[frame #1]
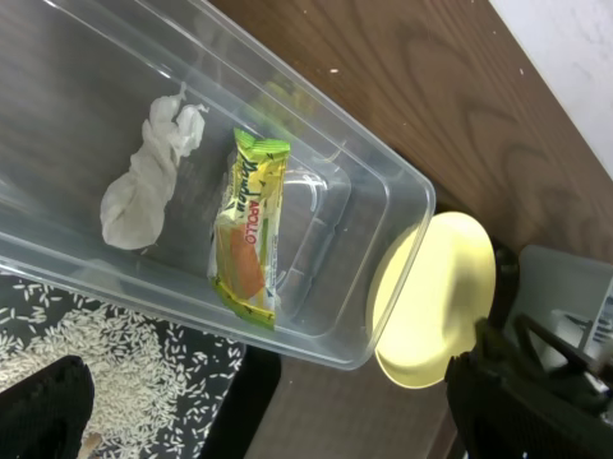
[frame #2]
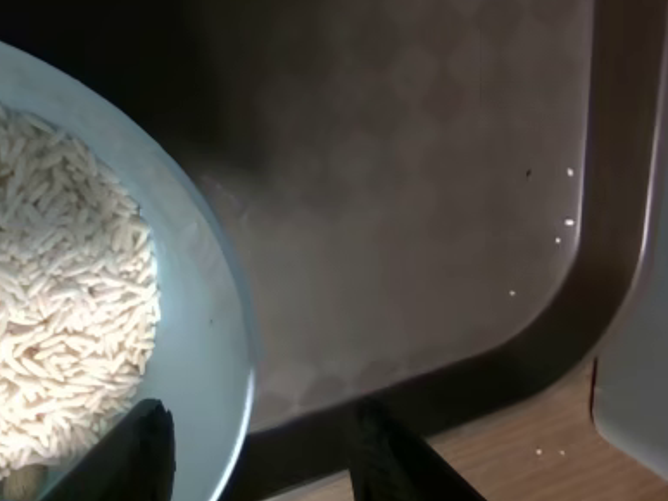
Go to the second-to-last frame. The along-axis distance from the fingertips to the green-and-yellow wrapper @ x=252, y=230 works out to 163 millimetres.
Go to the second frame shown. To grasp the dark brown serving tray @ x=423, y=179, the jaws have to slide right.
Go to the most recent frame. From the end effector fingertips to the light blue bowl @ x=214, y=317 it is 27 millimetres.
